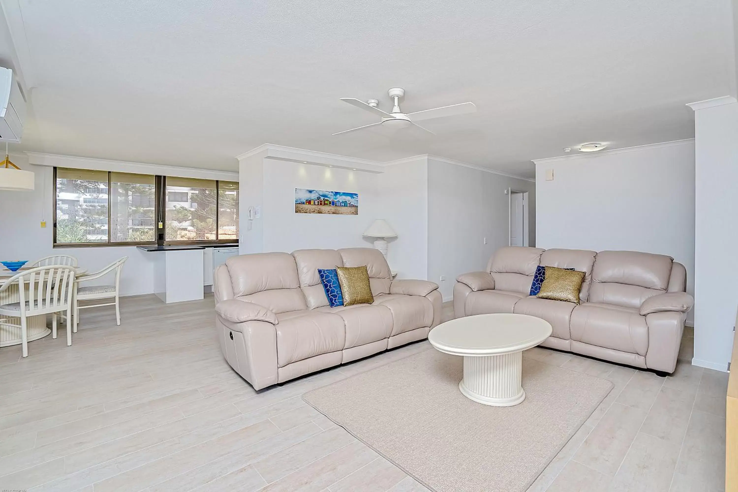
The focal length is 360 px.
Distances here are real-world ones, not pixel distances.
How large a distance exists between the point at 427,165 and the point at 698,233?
3.41 metres

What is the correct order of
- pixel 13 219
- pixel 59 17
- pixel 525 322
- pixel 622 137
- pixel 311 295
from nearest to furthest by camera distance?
pixel 59 17 → pixel 525 322 → pixel 311 295 → pixel 622 137 → pixel 13 219

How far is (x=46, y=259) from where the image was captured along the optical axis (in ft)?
16.1

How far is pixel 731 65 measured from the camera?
2533 millimetres

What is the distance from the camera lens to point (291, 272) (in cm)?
366

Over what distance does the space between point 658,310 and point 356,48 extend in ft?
10.4

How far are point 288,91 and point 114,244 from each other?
5236 mm

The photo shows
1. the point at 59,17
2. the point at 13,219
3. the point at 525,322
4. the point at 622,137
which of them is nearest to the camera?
the point at 59,17

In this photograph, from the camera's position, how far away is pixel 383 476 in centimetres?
182

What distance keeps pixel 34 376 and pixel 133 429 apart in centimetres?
152

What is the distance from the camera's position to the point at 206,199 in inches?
288

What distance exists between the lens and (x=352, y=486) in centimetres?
175

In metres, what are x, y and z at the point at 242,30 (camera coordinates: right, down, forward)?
(-0.74, -1.26, 2.12)

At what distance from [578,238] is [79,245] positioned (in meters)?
8.07

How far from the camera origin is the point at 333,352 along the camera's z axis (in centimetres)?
311

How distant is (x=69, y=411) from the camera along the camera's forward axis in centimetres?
246

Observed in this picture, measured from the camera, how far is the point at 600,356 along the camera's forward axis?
10.8 ft

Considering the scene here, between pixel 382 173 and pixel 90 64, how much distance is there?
4.54 metres

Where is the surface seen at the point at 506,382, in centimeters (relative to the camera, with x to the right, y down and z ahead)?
(95, 94, 250)

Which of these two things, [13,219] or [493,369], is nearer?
[493,369]

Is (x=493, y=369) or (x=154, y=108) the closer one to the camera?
(x=493, y=369)

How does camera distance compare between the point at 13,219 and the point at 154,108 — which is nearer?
the point at 154,108

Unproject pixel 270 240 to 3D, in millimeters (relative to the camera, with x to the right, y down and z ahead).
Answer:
(-1409, -76, 5219)
